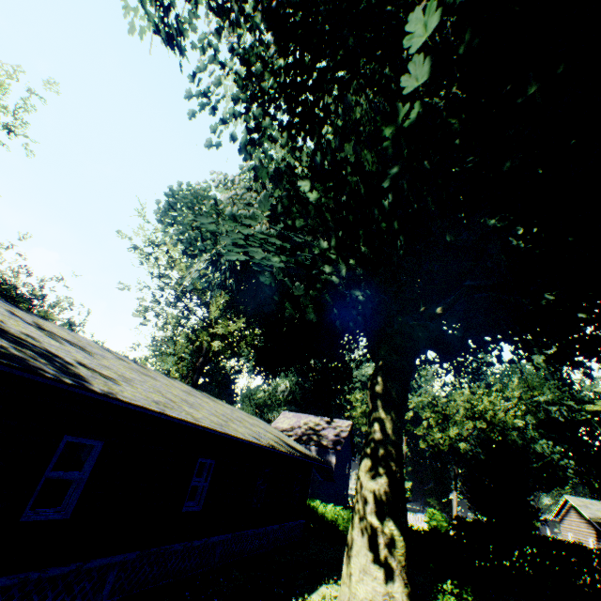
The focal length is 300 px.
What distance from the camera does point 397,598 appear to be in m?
8.02

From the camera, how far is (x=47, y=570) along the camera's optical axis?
6.30 meters

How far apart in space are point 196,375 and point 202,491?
61.5 ft

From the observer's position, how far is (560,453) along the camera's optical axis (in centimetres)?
6212

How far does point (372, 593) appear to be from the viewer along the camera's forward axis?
830 cm

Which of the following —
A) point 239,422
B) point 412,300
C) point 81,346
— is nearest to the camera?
point 412,300

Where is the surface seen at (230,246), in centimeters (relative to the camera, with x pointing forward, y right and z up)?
(838, -195, 151)

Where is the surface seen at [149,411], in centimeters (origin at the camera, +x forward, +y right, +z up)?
(732, -367, -271)

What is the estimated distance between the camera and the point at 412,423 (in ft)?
261

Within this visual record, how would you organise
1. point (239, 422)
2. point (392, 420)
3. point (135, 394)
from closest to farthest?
point (135, 394)
point (392, 420)
point (239, 422)

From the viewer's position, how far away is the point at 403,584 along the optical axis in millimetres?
8273

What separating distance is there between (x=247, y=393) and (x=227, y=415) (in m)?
68.5

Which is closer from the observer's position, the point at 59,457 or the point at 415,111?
the point at 415,111

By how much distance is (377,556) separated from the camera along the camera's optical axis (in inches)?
347

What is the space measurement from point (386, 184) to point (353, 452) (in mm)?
48657

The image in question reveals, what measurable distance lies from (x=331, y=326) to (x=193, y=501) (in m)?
9.62

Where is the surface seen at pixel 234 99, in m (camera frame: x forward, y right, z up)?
(8.02, -1.77, 5.38)

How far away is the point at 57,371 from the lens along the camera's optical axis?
580cm

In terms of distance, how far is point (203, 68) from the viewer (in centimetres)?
898

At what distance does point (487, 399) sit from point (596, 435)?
41.8 meters

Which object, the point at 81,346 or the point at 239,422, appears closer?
the point at 81,346

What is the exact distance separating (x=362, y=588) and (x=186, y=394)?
9061 mm

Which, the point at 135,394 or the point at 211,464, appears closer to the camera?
the point at 135,394
